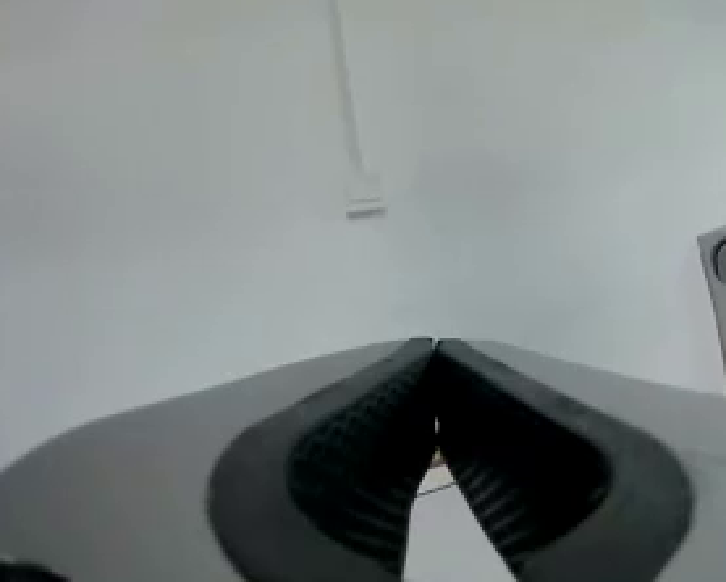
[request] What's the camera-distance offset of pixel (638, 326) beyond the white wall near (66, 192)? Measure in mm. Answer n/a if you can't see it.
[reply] Approx. 214mm
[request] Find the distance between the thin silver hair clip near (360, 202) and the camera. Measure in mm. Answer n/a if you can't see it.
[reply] n/a
